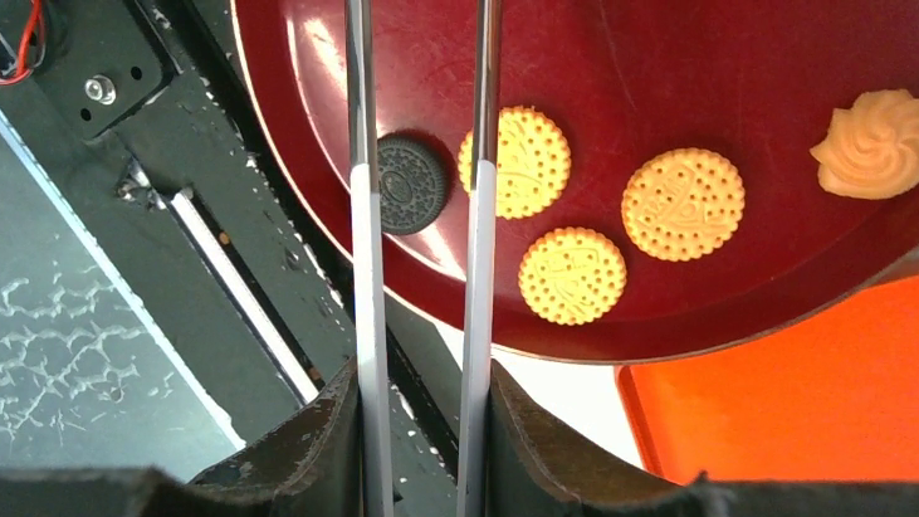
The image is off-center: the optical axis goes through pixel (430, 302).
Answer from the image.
The embossed dark round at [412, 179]'s position minus the fingertip position, in camera axes x right, y down, z forward, units of cm: what is it? -> (-0.6, -7.2, 9.6)
